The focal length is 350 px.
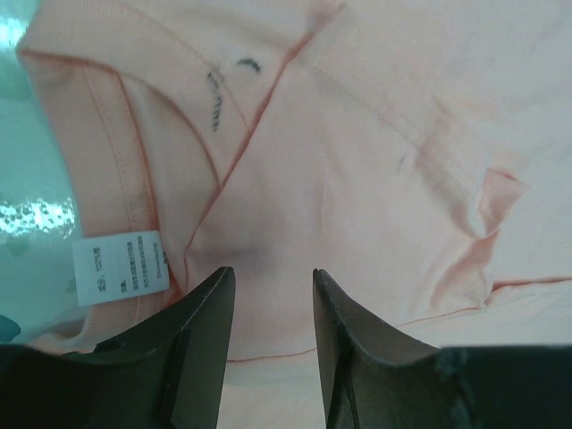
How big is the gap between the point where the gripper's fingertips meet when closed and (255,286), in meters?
0.04

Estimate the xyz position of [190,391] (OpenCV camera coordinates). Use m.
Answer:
(-0.023, 0.040, 0.080)

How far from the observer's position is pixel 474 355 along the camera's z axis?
0.03 metres

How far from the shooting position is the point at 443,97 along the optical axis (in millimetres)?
192

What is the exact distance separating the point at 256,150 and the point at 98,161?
2.53 inches

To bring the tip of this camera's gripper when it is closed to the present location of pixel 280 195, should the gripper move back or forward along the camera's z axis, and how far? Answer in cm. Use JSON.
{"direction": "forward", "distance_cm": 2.2}

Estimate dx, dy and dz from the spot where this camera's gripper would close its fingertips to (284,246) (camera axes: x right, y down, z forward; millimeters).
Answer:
(4, -10, 32)

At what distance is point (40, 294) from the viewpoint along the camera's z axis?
140 millimetres

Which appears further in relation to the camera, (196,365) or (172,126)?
(172,126)

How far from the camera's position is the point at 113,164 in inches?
5.39

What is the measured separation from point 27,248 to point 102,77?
72 mm

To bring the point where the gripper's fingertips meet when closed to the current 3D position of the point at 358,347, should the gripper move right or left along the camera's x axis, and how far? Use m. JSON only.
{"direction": "right", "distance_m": 0.021}

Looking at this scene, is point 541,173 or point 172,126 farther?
point 541,173

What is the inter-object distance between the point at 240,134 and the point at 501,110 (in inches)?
6.55

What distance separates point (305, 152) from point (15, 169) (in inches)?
4.56

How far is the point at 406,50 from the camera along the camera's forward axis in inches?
6.82

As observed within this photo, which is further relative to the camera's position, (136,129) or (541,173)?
(541,173)

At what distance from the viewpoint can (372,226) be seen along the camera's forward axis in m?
0.20

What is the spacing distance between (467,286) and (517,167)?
0.09m

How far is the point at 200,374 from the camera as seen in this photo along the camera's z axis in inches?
3.45

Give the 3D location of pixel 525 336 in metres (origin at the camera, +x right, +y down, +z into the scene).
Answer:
(0.213, 0.109, 0.315)

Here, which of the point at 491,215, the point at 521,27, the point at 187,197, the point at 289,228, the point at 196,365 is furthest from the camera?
the point at 491,215

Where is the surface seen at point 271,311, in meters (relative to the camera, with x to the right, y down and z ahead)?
(-0.011, 0.051, 0.189)

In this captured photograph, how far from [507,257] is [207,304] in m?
0.25

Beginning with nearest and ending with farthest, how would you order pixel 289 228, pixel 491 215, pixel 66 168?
pixel 66 168, pixel 289 228, pixel 491 215

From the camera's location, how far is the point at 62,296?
5.67 inches

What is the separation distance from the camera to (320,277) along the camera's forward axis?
12.9 centimetres
